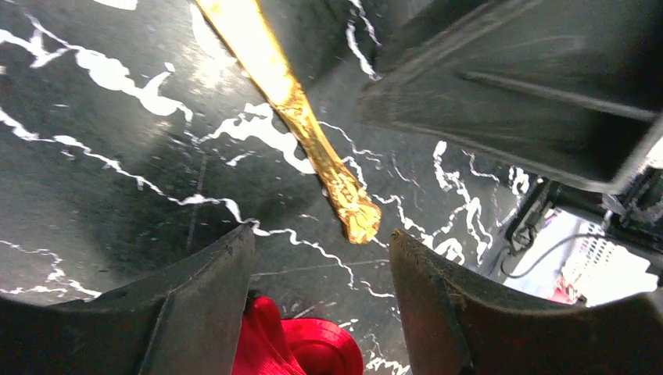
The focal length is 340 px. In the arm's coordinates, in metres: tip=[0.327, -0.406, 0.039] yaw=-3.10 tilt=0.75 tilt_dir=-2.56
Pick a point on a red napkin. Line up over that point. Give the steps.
Red napkin: at (325, 351)
Going straight down, the gripper lands at: (293, 210)
Offset right in the image ~ 0.006 m
Offset up in the image ~ -0.093 m
Image right, in the arm's axes = (cos(yaw), sin(yaw)) = (cos(-3.10), sin(-3.10)) = (-0.999, -0.042)
Image up, in the arm's axes = (-sin(yaw), cos(yaw)) = (0.042, -0.999)
Move = offset right * image right + offset up * image up = 0.006 * (-0.999, -0.042) + (-0.093) * (0.042, -0.999) = (-0.010, 0.093) m
Goal = tip + move = (0.327, -0.406) + (-0.010, 0.093) = (0.317, -0.313) m
Length of the move = sqrt((-0.010)**2 + 0.093**2) = 0.094 m
Lined up before the move (within 0.02 m)? 0.094 >= 0.02, so no
